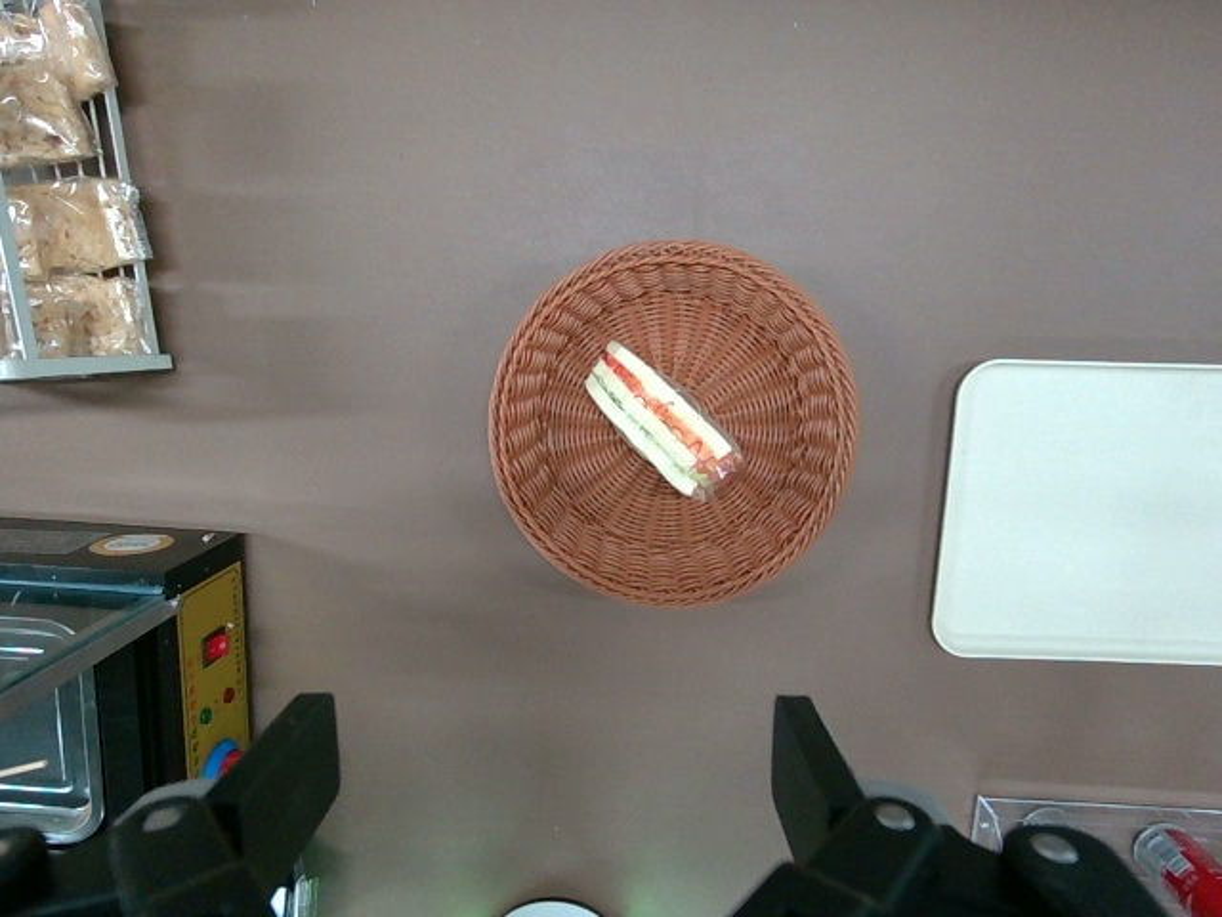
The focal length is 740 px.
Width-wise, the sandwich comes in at 5.3 centimetres.
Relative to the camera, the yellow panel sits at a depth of 61.1 centimetres.
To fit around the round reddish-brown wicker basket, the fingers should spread 29.2 centimetres.
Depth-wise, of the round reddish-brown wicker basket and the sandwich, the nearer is the sandwich.
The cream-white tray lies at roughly 64.2 centimetres from the camera.
